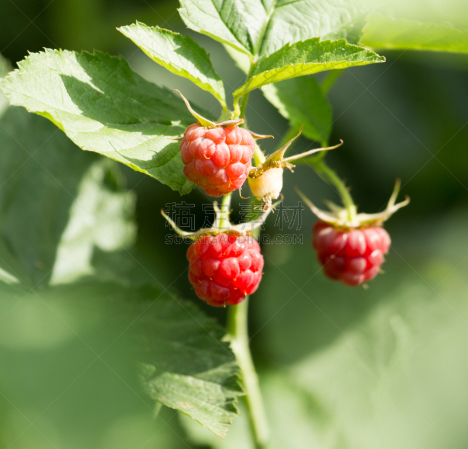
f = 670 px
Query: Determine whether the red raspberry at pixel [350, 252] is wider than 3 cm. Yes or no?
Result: no
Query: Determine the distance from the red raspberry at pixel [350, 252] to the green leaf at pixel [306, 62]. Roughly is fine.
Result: Around 5 cm.
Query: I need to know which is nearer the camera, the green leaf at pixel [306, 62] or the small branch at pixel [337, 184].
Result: I'd say the green leaf.
